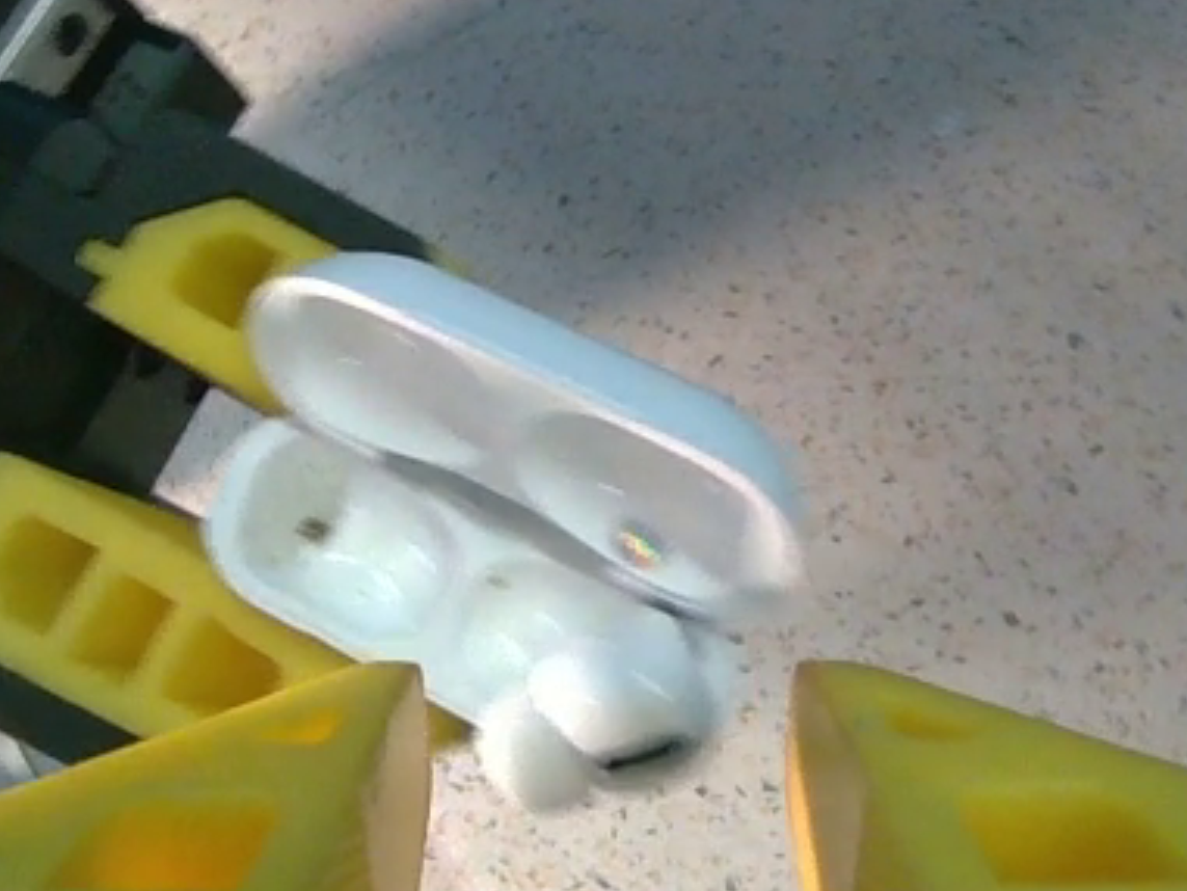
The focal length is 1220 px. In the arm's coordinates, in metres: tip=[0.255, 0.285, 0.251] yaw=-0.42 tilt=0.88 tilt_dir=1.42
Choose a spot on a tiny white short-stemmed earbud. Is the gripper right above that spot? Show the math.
Tiny white short-stemmed earbud: pixel (618, 708)
Where the gripper would land: (701, 730)
Gap right in the image ≈ -0.008 m
Gap up in the image ≈ 0.002 m
Image right, in the arm's axes = (cos(yaw), sin(yaw)) = (cos(-0.42), sin(-0.42)) = (0.913, -0.408)
Image up, in the arm's axes = (-sin(yaw), cos(yaw)) = (0.408, 0.913)
Move = gap right × image right + gap up × image up = -0.008 × (0.913, -0.408) + 0.002 × (0.408, 0.913) = (-0.006, 0.005) m
New position = tip + move = (0.255, 0.285) + (-0.006, 0.005) = (0.249, 0.290) m
Distance to move = √((-0.006)² + 0.005²) = 0.008 m
Lined up (within 0.02 m)? 0.008 < 0.02, so yes
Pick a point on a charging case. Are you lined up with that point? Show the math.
Charging case: pixel (484, 484)
Where the gripper would land: (701, 730)
Gap right in the image ≈ -0.020 m
Gap up in the image ≈ 0.024 m
Image right, in the arm's axes = (cos(yaw), sin(yaw)) = (cos(-0.42), sin(-0.42)) = (0.913, -0.408)
Image up, in the arm's axes = (-sin(yaw), cos(yaw)) = (0.408, 0.913)
Move = gap right × image right + gap up × image up = -0.020 × (0.913, -0.408) + 0.024 × (0.408, 0.913) = (-0.008, 0.030) m
New position = tip + move = (0.255, 0.285) + (-0.008, 0.030) = (0.247, 0.315) m
Distance to move = √((-0.008)² + 0.030²) = 0.031 m
Lined up (within 0.02 m)? 0.031 ≥ 0.02, so no
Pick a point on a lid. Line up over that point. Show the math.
Lid: pixel (409, 366)
Where the gripper would land: (701, 730)
Gap right in the image ≈ -0.024 m
Gap up in the image ≈ 0.034 m
Image right, in the arm's axes = (cos(yaw), sin(yaw)) = (cos(-0.42), sin(-0.42)) = (0.913, -0.408)
Image up, in the arm's axes = (-sin(yaw), cos(yaw)) = (0.408, 0.913)
Move = gap right × image right + gap up × image up = -0.024 × (0.913, -0.408) + 0.034 × (0.408, 0.913) = (-0.008, 0.041) m
New position = tip + move = (0.255, 0.285) + (-0.008, 0.041) = (0.247, 0.326) m
Distance to move = √((-0.008)² + 0.041²) = 0.042 m
Lined up before the move (within 0.02 m)? 0.042 ≥ 0.02, so no
